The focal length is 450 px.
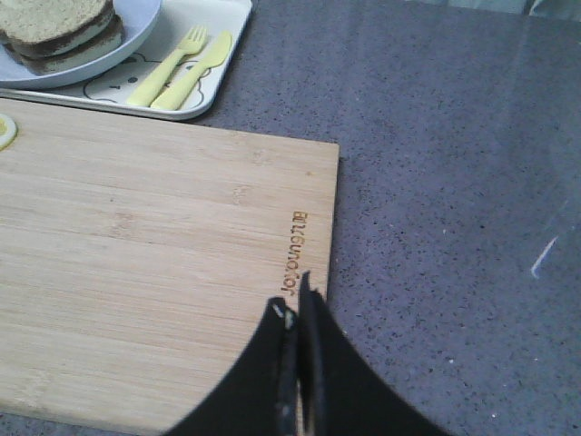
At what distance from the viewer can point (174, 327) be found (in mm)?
257

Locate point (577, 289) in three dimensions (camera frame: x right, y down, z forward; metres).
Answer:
(0.203, 0.057, 0.316)

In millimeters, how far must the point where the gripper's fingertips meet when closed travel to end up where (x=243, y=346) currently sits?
146

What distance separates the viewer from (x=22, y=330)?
25.1cm

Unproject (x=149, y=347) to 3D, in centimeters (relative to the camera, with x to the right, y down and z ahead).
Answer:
(-7.7, 7.7, 24.9)

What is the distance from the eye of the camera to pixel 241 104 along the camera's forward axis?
0.440 metres

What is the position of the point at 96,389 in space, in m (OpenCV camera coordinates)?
(-0.098, 0.094, 0.232)

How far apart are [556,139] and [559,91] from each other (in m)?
0.098

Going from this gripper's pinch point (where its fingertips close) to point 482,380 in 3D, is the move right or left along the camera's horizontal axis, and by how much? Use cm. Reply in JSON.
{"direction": "right", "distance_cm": 11.2}

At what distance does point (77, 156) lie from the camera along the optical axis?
0.349 metres

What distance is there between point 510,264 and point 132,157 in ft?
0.969

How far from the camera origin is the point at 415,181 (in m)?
0.382

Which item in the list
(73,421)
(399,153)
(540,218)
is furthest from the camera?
(399,153)

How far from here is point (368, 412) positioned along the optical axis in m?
0.066

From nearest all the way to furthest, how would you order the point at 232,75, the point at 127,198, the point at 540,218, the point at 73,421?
the point at 73,421, the point at 127,198, the point at 540,218, the point at 232,75

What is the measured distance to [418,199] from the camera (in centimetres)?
36.6

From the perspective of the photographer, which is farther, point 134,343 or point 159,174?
point 159,174

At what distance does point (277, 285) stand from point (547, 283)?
193 millimetres

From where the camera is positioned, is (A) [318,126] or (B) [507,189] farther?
(A) [318,126]

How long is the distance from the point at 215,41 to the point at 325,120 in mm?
177

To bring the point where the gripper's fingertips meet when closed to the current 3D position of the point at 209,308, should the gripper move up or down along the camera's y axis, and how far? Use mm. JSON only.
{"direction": "down", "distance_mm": 28}

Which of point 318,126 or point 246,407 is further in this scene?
point 318,126

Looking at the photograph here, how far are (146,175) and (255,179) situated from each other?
8.2 cm

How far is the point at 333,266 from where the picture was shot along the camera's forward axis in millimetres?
314

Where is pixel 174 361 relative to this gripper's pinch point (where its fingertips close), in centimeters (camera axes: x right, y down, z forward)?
(-6.4, 5.2, 12.8)

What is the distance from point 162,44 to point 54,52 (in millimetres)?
126

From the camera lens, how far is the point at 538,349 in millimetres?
282
